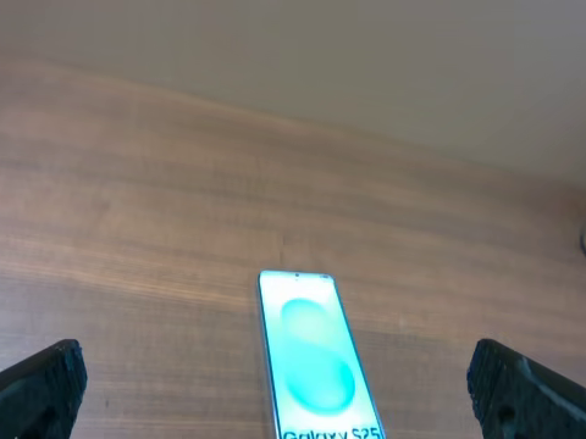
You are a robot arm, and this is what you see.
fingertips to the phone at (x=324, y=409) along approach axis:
104 millimeters
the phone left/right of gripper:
right
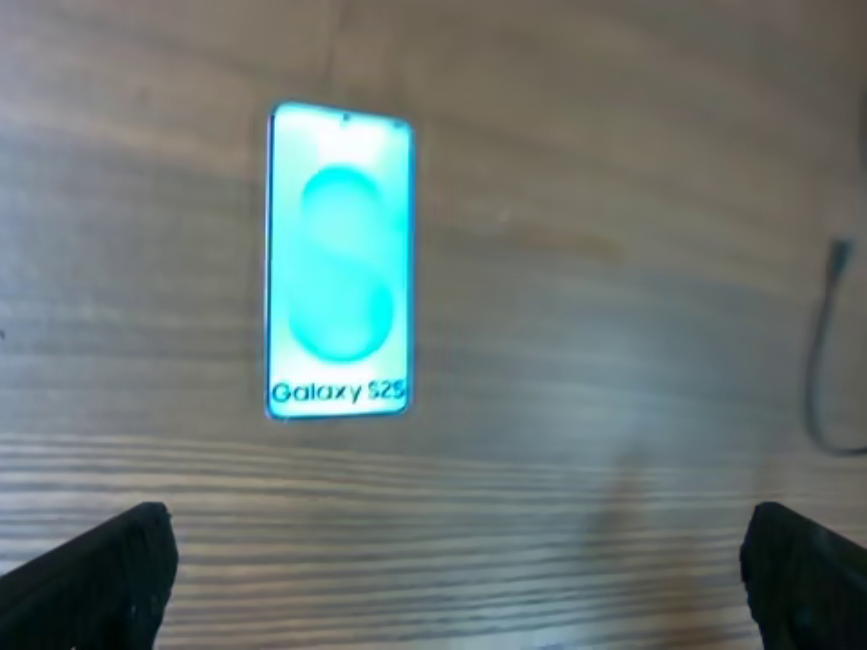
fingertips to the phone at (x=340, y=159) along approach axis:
215 millimeters
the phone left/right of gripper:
left
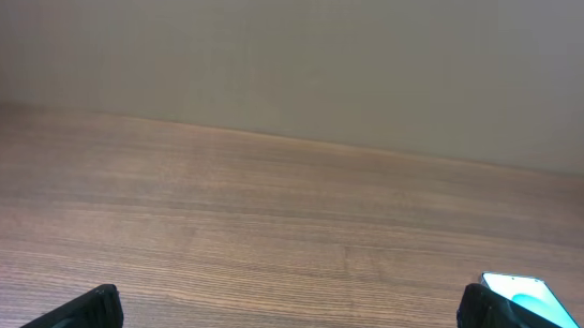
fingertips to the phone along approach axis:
196 millimeters
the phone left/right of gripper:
right
